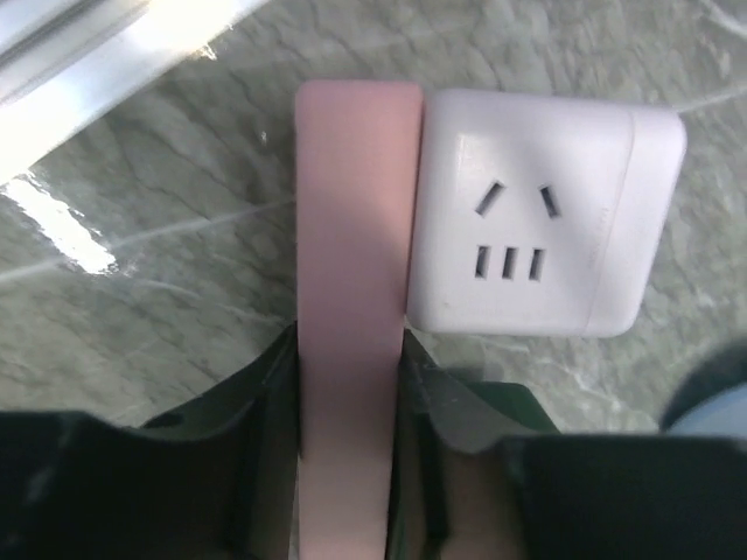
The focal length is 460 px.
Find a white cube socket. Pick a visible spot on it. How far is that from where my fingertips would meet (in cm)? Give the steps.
Where the fingertips would meet: pixel (353, 337), depth ≈ 14.9 cm
White cube socket: pixel (545, 191), depth ≈ 9.6 cm
Ahead = object depth - fingertip depth = 9.6 - 14.9 = -5.3 cm
Right of the fingertips ≈ 4.3 cm
Down from the fingertips ≈ -3.7 cm
Distance = sqrt(ahead^2 + right^2 + down^2) = sqrt((-5.3)^2 + 4.3^2 + (-3.7)^2) = 7.8 cm
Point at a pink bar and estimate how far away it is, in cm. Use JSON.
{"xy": [356, 127], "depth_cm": 9.4}
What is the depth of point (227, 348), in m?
0.15
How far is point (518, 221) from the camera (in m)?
0.10
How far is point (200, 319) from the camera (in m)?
0.15
